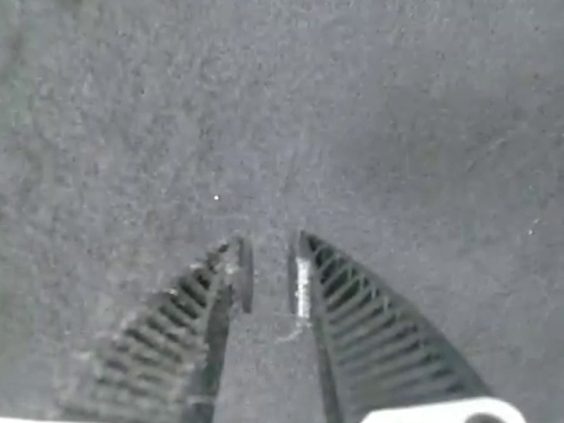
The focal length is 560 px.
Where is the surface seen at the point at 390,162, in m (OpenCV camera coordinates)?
(0.031, -0.014, 0.158)

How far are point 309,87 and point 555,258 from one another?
91 mm

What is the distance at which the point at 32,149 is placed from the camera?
158 mm

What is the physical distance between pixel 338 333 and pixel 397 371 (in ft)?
0.042

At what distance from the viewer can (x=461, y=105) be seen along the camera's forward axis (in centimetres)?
15.2

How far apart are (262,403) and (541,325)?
0.303 feet

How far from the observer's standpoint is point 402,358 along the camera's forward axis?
3.64 inches

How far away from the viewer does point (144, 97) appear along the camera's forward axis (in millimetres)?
152

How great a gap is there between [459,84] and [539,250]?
5.7 centimetres

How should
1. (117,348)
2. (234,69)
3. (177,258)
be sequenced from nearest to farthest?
1. (117,348)
2. (234,69)
3. (177,258)

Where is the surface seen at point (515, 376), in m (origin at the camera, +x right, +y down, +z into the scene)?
(0.076, 0.053, 0.184)

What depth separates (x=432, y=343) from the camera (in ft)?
0.310

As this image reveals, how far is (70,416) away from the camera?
83mm

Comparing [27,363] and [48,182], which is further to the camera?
[27,363]

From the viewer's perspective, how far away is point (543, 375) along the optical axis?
0.183 m

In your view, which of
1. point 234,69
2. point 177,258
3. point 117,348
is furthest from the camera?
point 177,258

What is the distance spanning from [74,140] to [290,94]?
61mm

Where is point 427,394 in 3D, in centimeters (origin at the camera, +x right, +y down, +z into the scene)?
(2.2, 2.7, 8.6)

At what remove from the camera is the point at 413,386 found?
0.285ft

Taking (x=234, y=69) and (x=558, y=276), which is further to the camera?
(x=558, y=276)

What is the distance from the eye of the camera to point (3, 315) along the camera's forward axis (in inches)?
6.96

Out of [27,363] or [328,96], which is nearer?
[328,96]

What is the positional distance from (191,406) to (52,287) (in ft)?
0.333
